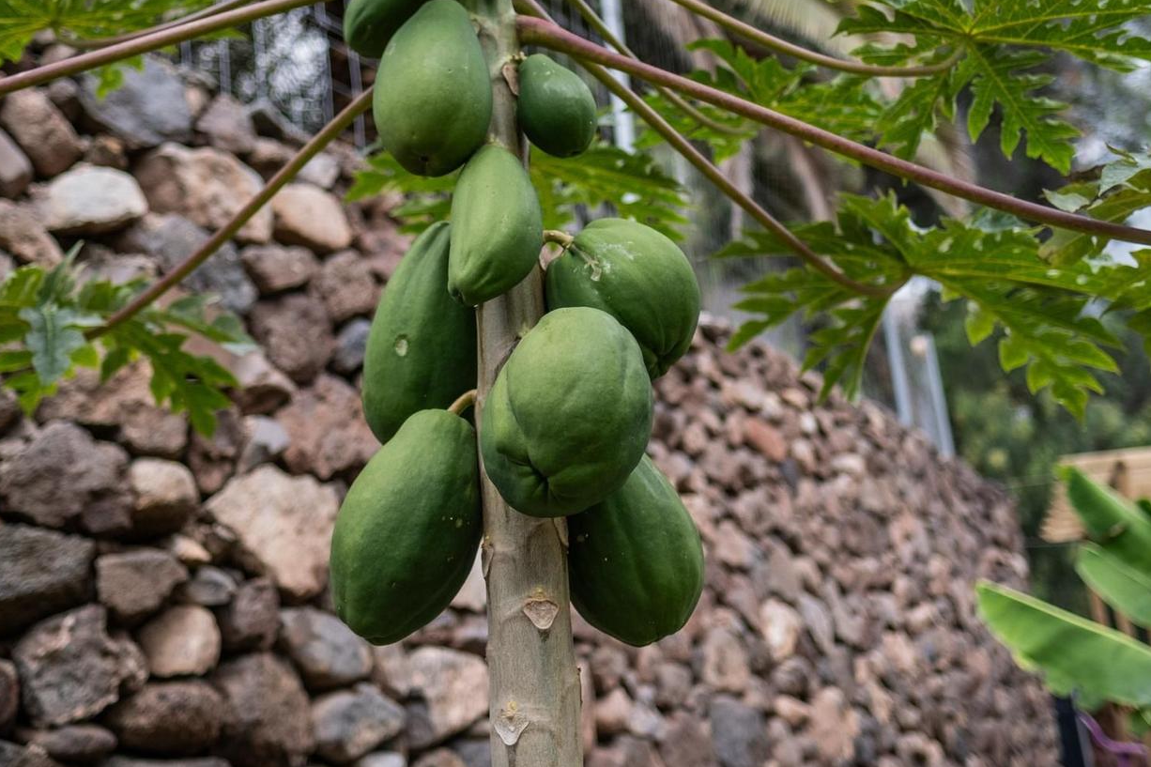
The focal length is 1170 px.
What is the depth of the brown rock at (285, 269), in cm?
360.5
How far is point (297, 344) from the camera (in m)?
3.572
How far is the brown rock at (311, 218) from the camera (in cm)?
379.3
